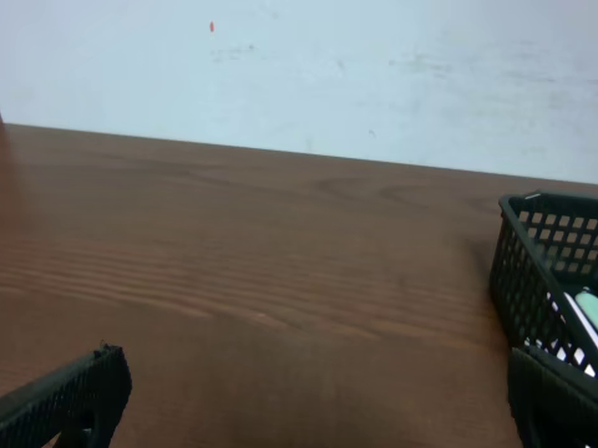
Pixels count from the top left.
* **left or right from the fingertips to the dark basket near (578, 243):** Right
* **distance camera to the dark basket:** 0.367 meters
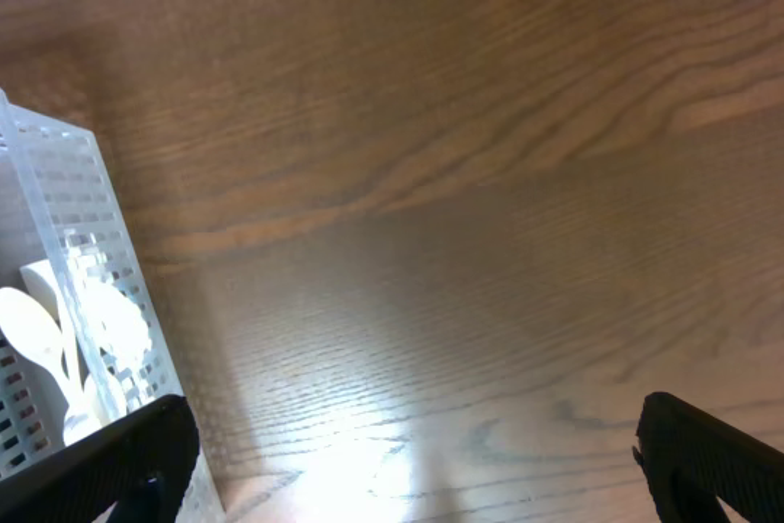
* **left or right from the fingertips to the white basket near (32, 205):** Left
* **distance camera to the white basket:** 0.256 meters
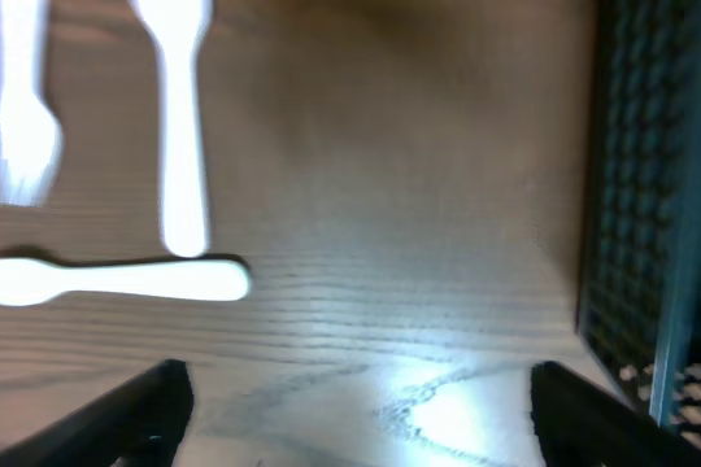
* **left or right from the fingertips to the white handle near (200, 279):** Left
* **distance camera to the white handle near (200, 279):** 0.232 meters
